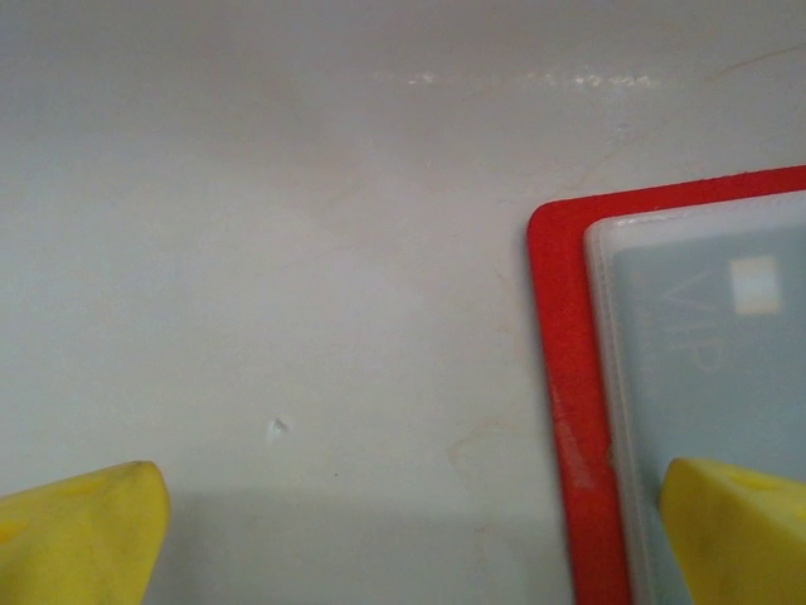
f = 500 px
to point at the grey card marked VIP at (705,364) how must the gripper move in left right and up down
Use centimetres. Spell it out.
six centimetres right, one centimetre up

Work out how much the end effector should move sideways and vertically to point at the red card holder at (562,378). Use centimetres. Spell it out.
three centimetres right, one centimetre up

